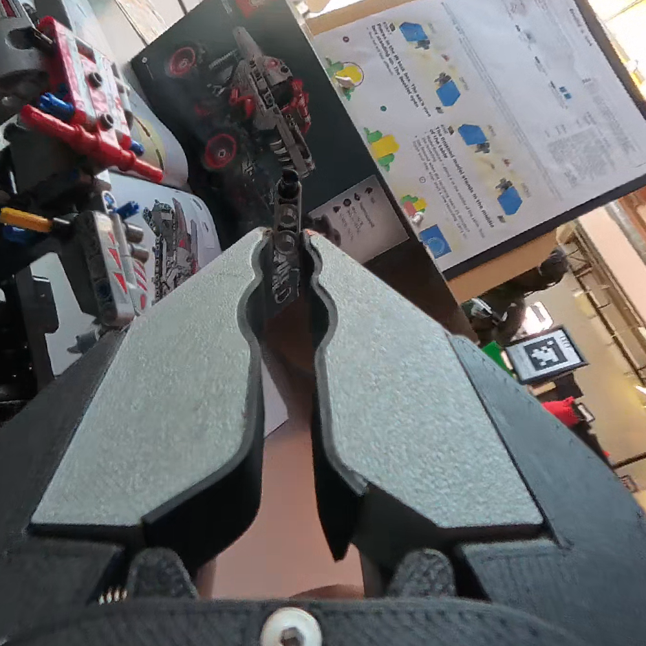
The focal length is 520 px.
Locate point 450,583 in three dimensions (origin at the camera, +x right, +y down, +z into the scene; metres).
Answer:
(0.014, 0.029, 0.062)

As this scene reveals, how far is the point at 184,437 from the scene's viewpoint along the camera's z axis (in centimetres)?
7.6

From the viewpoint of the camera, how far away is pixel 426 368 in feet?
0.297

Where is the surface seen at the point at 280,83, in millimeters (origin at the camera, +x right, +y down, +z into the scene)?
(-34, -187, 390)

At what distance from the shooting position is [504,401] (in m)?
0.085

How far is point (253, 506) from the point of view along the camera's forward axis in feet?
0.254

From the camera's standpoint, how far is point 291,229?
14.7 cm

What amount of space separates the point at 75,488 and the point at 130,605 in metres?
0.020

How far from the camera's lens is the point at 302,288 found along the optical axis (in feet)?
0.427

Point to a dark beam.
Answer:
(284, 221)

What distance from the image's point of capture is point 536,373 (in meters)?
2.526

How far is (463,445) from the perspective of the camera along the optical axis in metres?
0.078
